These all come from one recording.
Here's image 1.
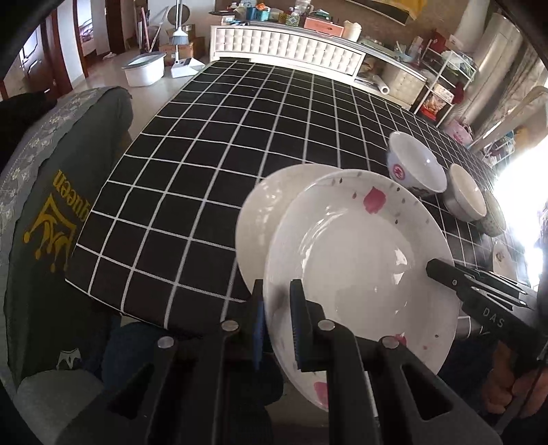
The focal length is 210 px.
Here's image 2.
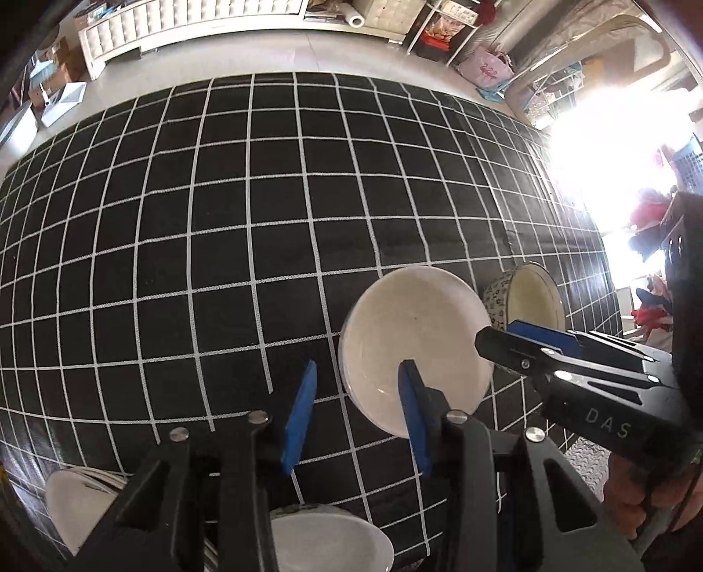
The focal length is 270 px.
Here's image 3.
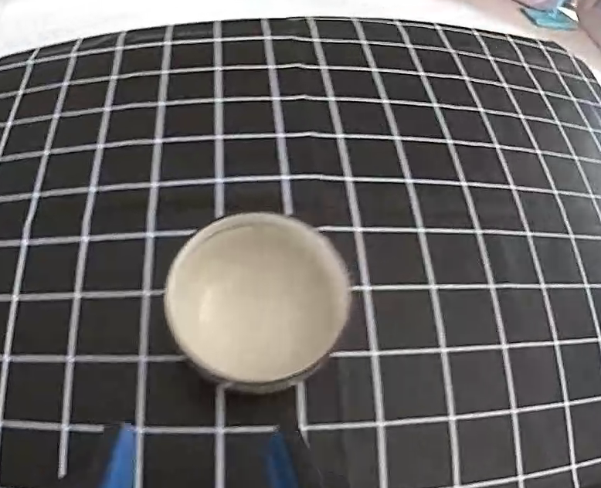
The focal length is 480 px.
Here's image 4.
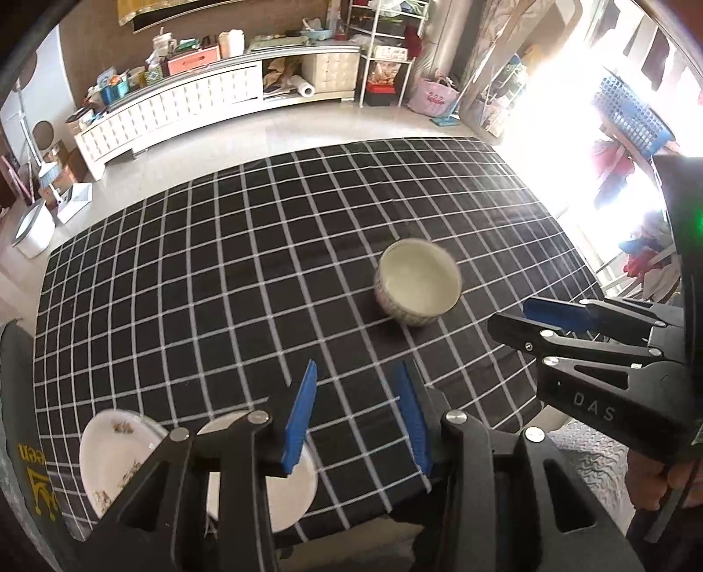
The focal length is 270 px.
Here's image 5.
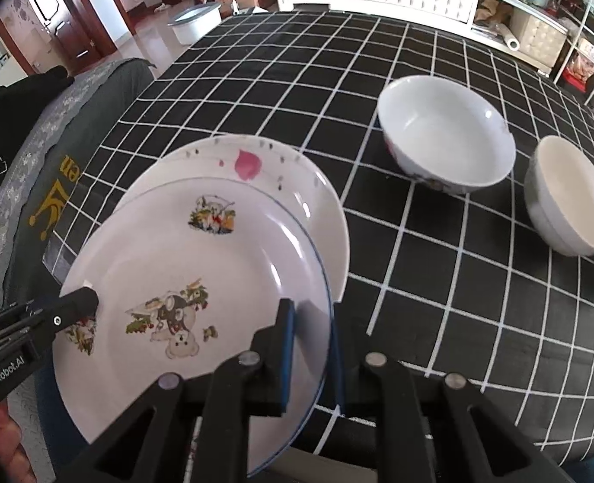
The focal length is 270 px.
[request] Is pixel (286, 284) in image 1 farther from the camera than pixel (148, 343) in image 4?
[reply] Nope
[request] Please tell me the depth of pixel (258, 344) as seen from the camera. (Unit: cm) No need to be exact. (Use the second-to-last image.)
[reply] 29 centimetres
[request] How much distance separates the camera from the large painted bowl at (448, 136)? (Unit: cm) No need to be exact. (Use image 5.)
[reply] 19 centimetres
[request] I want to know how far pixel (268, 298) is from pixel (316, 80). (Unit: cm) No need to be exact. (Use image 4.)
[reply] 157 centimetres
